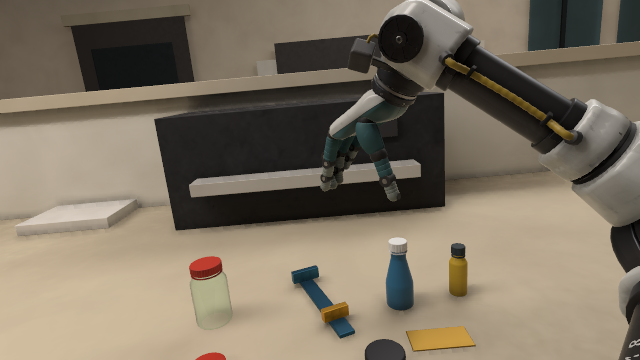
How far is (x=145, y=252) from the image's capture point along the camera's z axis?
1.08 metres

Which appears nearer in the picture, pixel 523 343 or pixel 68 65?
pixel 523 343

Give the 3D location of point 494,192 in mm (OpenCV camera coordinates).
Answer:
(625, 45, 1334)

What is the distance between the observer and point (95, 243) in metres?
1.19

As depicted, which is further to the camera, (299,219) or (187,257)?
(299,219)

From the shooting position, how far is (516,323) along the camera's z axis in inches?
25.02

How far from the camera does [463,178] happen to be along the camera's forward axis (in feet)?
5.07

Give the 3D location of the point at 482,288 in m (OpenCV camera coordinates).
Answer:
(0.326, 0.218, 0.748)

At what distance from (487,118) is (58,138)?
1707mm

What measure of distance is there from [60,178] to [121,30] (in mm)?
2721

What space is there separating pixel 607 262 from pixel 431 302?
41.7 centimetres

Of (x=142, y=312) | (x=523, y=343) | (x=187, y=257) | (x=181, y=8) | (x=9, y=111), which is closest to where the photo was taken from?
(x=523, y=343)

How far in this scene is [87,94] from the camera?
140.0 cm

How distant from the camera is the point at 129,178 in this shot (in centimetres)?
152.0

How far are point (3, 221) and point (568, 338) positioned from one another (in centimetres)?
194.4

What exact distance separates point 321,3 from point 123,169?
2893 mm

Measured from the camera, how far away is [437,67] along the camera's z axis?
344mm

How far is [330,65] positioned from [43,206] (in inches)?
111.56

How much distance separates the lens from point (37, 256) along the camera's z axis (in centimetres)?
112.6

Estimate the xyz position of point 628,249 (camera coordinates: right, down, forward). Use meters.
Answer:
(0.260, 0.059, 0.314)

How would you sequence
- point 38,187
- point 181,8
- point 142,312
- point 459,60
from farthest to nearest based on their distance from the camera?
point 181,8, point 38,187, point 142,312, point 459,60

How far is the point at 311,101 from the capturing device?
1.42m

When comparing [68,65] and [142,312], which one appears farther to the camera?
[68,65]
